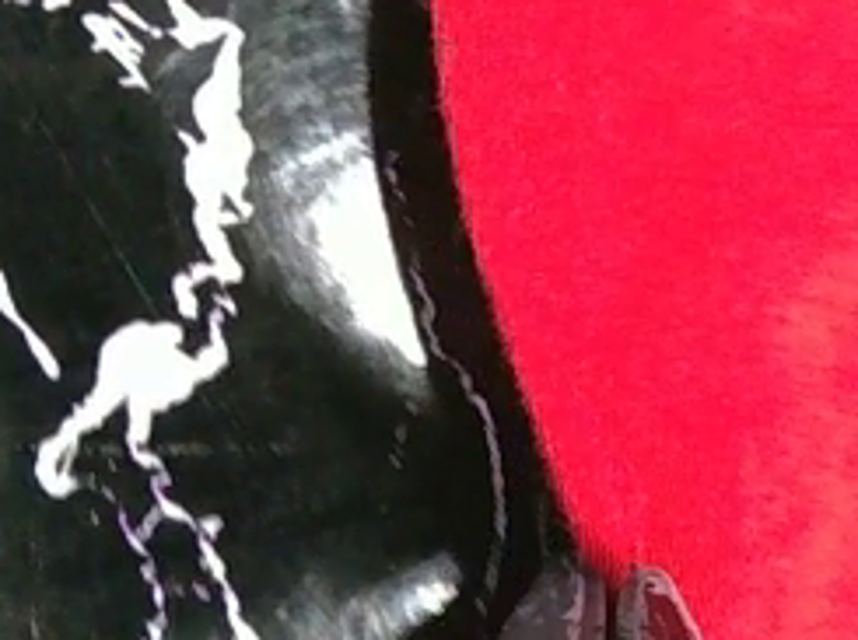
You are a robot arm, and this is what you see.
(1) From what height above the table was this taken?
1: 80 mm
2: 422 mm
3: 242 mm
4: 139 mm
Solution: 4: 139 mm
